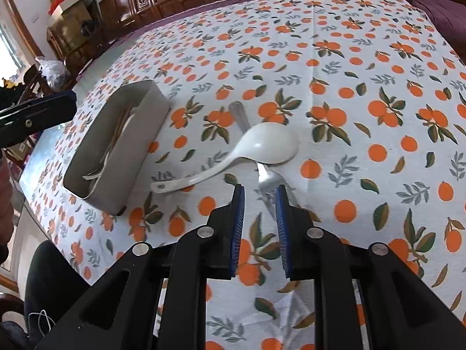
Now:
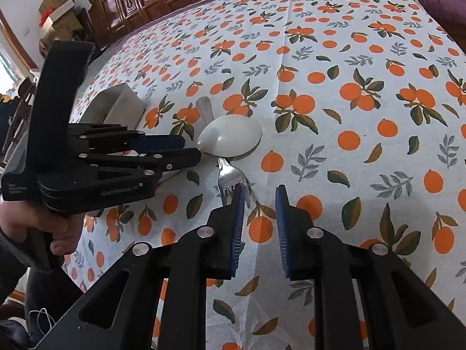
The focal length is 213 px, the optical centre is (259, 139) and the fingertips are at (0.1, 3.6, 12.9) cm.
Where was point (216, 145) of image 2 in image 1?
[256, 151]
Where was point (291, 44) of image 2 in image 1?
[320, 58]
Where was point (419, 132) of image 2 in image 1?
[435, 148]
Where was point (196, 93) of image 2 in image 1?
[227, 97]
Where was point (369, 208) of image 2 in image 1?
[395, 212]
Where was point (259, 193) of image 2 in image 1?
[300, 198]
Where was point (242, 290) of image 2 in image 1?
[285, 287]
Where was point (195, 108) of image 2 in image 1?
[228, 112]
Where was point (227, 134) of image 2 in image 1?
[266, 140]
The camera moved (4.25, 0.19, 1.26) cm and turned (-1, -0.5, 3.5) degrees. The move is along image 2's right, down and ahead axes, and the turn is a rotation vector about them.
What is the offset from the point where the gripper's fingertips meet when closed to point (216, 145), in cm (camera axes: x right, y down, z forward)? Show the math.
In image 1: (256, 151)
Lens distortion: small
Without the rotation = (256, 151) rotated by (1, 0.5, -3.5) degrees = (258, 147)
Parallax in x = 258 - 216 = 42 px
Pixels from centre = 258 - 259 = -1 px
Depth = (focal length × move right - pixels from centre × move ahead) / parallax = (213 × 4.25 - (-1) × 1.26) / 42 = (905.25 - (-1.26)) / 42 = 906.51 / 42 = 21.6 cm
Right of the camera = (x - centre x) × depth / focal length = (216 - 259) × 21.6 / 213 = -4.4 cm
Down from the camera = (y - centre y) × depth / focal length = (145 - 139) × 21.6 / 213 = 0.6 cm
Offset = (right, down, depth) - fingertips = (-4.4, 0.6, 21.6) - (0.1, 3.6, 12.9) = (-4.5, -3.0, 8.7) cm
Between the fingers? no
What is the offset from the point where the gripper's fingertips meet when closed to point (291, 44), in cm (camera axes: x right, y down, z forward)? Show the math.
In image 1: (320, 58)
Lens distortion: too large to triangulate
Estimated depth ≈ 29.6 cm
Right of the camera ≈ 4.8 cm
Down from the camera ≈ -14.3 cm
Offset = (right, down, depth) - fingertips = (4.8, -14.3, 29.6) - (0.1, 3.6, 12.9) = (4.7, -17.9, 16.7) cm
Between the fingers? no
